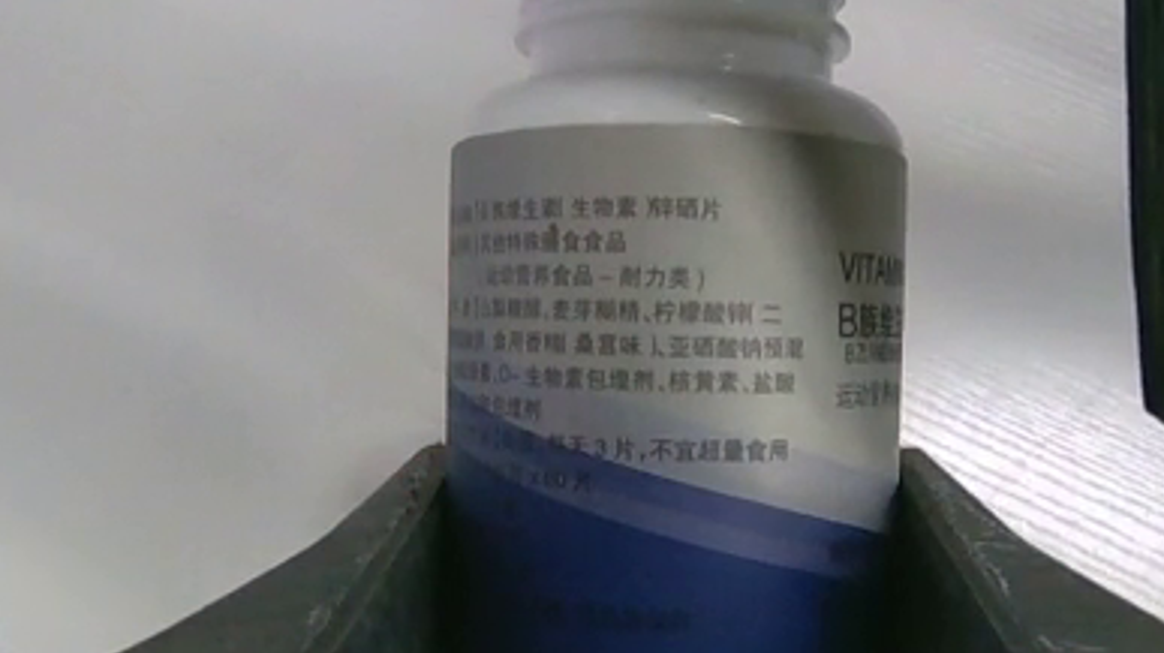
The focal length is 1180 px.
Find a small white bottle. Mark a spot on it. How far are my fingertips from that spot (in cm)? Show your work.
Where the fingertips would meet: at (681, 477), depth ≈ 14.9 cm
Small white bottle: at (675, 206), depth ≈ 11.1 cm
Ahead = object depth - fingertip depth = 11.1 - 14.9 = -3.8 cm
Right of the fingertips ≈ 0.0 cm
Down from the fingertips ≈ -3.0 cm
Distance = √(ahead² + right² + down²) = √((-3.8)² + 0.0² + (-3.0)²) = 4.8 cm
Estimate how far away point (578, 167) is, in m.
0.114
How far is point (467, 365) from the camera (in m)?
0.124
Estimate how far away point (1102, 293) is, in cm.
39.3
